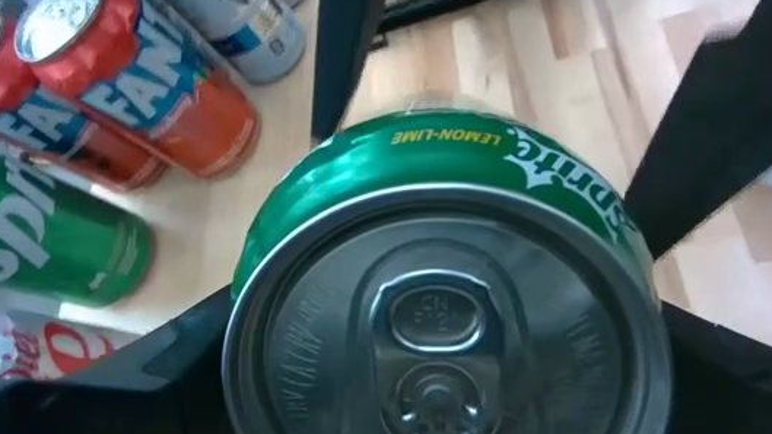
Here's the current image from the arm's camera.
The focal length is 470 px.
1. Planning a pinch grasp: is the red Fanta can at (111, 53) narrower than the 15 centimetres finger gap?
1. No
2. Yes
2
2. From this vantage point, how far off is the green Sprite can at (15, 231)?
1. 157.0 centimetres
2. 43.2 centimetres
3. 22.7 centimetres
4. 82.3 centimetres
3
3. Depth reading at the red Fanta can at (111, 53)?
1. 41.9 centimetres
2. 21.9 centimetres
2
